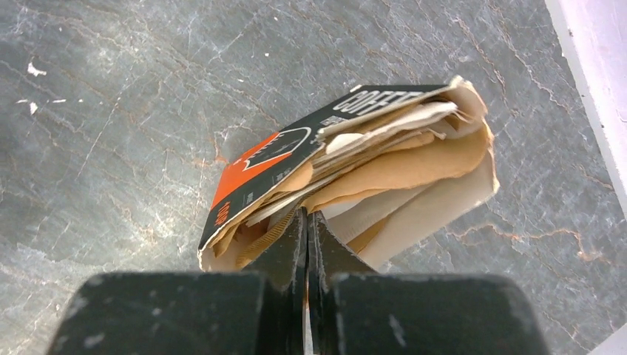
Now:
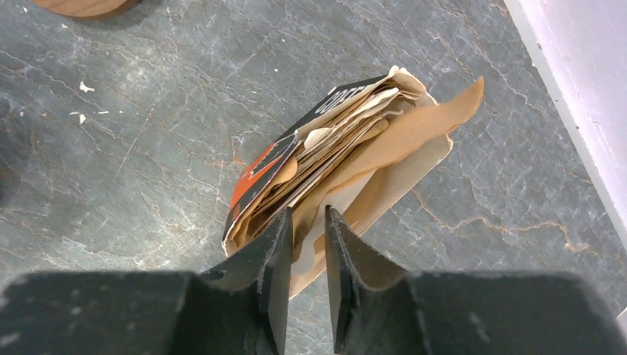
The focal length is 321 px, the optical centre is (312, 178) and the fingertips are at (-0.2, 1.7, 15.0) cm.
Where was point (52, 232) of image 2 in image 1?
[4, 239]
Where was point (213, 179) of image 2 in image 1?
[193, 180]
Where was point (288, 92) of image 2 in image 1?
[281, 80]
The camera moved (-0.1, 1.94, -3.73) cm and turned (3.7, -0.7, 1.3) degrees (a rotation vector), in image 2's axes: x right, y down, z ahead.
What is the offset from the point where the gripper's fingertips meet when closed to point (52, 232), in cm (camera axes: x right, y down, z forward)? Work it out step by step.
Same point in image 1: (4, 239)
Lens distortion: small
Corrected for the turn = (4, 239) rotated by (-3.7, 0.7, -1.3) degrees = (9, 267)
Disparity in x = 9 - 52 = -43 px
Pixels from centre = 9 - 312 = -303 px
Depth = (focal length * move right - pixels from centre * move ahead) / disparity = (321 * (-0.1) - (-303) * (-3.73)) / (-43) = (-32.1 - 1130.19) / (-43) = -1162.29 / (-43) = 27.0 cm
Right of the camera: about -22.2 cm
Down from the camera: about 4.6 cm
Offset = (right, down, depth) - fingertips = (-22.2, 4.6, 27.0) - (-0.2, 1.7, 15.0) = (-22.0, 2.9, 12.0) cm
Is that point where the fingertips would close? no
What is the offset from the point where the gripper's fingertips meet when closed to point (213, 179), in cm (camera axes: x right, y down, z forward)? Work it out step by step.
Same point in image 1: (193, 180)
Lens distortion: small
Corrected for the turn = (193, 180) rotated by (-3.7, 0.7, -1.3) degrees = (197, 203)
Disparity in y = 203 - 179 = 24 px
Pixels from centre = 203 - 178 = 25 px
Depth = (focal length * move down - pixels from centre * move ahead) / disparity = (321 * 1.94 - 25 * (-3.73)) / 24 = (622.74 - (-93.25)) / 24 = 715.99 / 24 = 29.8 cm
Right of the camera = (x - centre x) * depth / focal length = (213 - 312) * 29.8 / 321 = -9.2 cm
Down from the camera = (y - centre y) * depth / focal length = (179 - 178) * 29.8 / 321 = 0.1 cm
Offset = (right, down, depth) - fingertips = (-9.2, 0.1, 29.8) - (-0.2, 1.7, 15.0) = (-9.0, -1.6, 14.8) cm
Is that point where the fingertips would close? no
